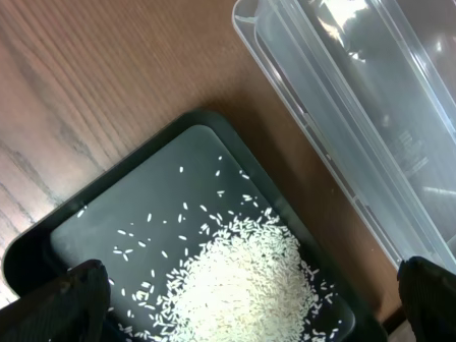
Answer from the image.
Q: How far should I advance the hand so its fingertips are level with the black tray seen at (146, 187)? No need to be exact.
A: 17 centimetres
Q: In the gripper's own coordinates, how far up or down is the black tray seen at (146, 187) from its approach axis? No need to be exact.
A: 7 centimetres down
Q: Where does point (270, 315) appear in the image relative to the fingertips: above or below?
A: below
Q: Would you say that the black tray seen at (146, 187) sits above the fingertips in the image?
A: yes
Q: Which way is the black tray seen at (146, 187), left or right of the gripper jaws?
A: left
